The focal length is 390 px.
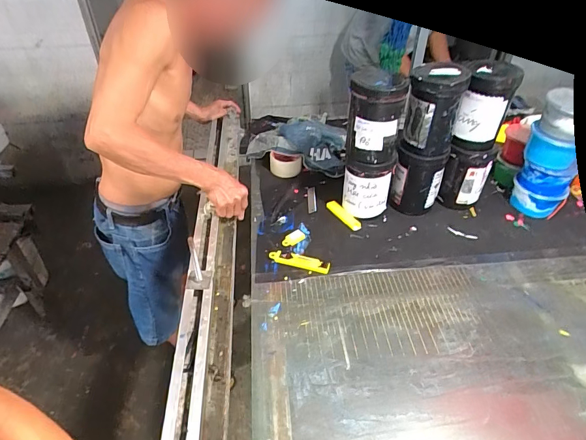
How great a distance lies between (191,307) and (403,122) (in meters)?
0.579

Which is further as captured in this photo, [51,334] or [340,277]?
[51,334]

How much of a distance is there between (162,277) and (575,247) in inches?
41.59

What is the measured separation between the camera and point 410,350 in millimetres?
665

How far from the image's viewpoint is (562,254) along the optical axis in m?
0.876

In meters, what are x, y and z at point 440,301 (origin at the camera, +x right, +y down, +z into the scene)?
(0.285, 0.157, 0.752)

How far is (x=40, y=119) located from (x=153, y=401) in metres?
1.718

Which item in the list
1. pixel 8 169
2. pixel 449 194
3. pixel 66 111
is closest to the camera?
pixel 449 194

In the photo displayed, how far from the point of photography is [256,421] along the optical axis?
1.893 feet

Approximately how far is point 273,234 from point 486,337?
47.6 centimetres

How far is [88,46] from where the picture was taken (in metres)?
1.958

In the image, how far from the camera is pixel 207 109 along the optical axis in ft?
4.164

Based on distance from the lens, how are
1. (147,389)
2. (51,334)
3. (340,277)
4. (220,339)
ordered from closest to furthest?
(220,339)
(340,277)
(147,389)
(51,334)

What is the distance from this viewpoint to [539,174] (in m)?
0.925

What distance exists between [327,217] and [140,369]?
1.002 metres

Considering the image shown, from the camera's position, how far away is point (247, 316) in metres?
1.687

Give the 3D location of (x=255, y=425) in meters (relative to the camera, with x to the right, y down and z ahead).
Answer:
(-0.055, 0.303, 0.573)

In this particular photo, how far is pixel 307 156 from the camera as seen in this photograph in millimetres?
1065

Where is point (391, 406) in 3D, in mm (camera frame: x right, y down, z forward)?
(150, 284, 592)

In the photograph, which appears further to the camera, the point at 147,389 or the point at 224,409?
the point at 147,389

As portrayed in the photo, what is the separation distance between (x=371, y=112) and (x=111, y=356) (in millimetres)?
1349

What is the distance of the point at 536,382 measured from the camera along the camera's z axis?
2.060 feet

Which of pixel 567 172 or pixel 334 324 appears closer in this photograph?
pixel 334 324
